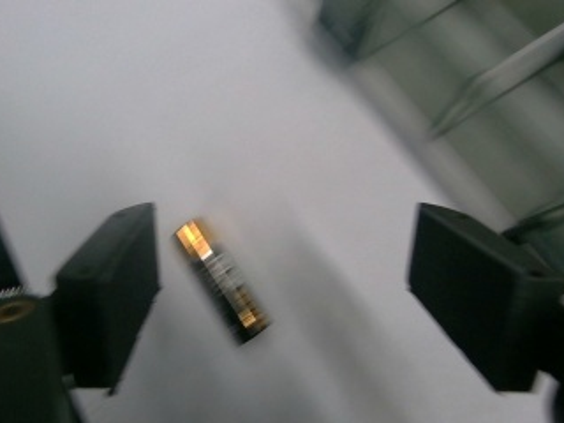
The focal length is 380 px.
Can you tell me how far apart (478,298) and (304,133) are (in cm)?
10.8

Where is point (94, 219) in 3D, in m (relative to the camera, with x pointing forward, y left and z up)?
(0.157, 0.080, -0.003)

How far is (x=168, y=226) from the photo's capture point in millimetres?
157

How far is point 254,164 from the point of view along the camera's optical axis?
0.16 metres

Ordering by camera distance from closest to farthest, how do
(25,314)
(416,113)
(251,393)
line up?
(25,314)
(251,393)
(416,113)

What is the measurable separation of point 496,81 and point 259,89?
0.09 meters

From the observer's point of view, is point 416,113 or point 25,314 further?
point 416,113

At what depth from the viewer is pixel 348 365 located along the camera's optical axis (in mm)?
144

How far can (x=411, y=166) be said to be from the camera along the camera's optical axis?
0.17 metres

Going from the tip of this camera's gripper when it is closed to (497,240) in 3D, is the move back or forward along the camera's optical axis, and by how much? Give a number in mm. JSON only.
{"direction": "back", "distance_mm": 32}

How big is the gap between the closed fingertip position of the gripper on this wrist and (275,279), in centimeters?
4.3

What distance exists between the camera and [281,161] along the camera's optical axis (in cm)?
16.5

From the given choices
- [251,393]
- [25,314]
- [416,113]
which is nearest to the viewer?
[25,314]

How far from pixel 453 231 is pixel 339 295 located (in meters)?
0.07

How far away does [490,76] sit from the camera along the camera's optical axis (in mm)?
127

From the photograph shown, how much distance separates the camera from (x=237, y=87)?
0.572 ft

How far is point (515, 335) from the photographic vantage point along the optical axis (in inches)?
2.77

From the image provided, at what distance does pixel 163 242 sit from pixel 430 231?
105 millimetres

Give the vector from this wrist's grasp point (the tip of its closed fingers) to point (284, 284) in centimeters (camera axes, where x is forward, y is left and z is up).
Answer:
(3.8, -0.2, -2.0)

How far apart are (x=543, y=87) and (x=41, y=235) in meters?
0.22

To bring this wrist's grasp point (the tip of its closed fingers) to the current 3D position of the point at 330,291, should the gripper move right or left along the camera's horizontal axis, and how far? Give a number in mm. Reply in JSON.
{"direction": "right", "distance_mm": 20}

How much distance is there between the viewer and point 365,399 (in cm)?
14.1

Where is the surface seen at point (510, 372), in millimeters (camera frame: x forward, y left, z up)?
(73, -41, -29)

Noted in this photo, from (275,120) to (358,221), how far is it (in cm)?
5.7

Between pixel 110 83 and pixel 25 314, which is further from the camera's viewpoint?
pixel 110 83

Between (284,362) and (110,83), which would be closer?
(284,362)

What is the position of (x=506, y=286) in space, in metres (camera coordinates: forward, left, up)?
(0.071, -0.039, -0.013)
